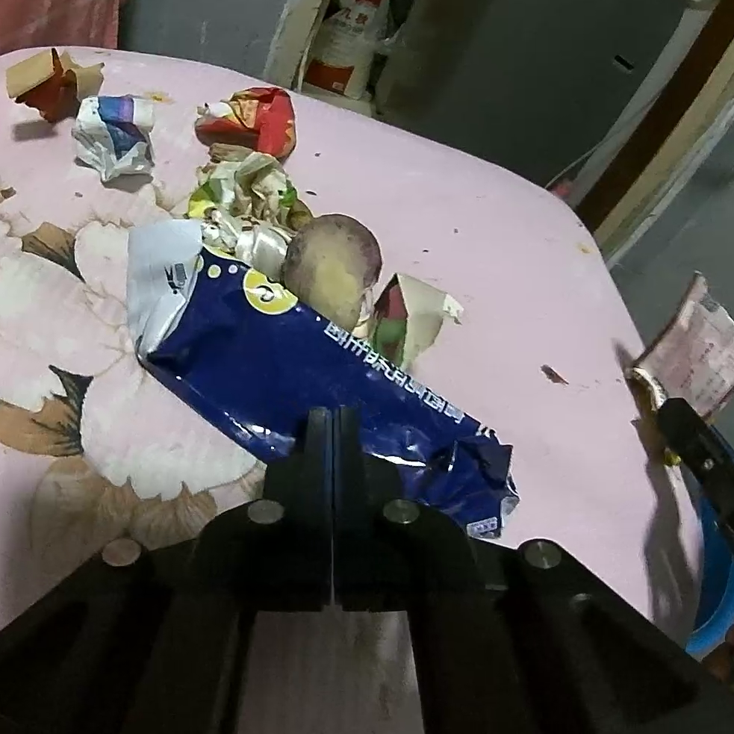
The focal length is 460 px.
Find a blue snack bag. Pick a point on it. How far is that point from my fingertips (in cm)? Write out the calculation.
Where the fingertips would meet: pixel (324, 420), depth ≈ 13.1 cm
Blue snack bag: pixel (233, 343), depth ≈ 12.0 cm
Ahead = object depth - fingertip depth = 12.0 - 13.1 = -1.1 cm
Right of the fingertips ≈ -2.4 cm
Down from the fingertips ≈ -2.4 cm
Total distance = √(ahead² + right² + down²) = √((-1.1)² + (-2.4)² + (-2.4)²) = 3.6 cm
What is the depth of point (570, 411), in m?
0.169
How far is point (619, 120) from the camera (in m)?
0.956
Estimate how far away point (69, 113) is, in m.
0.180
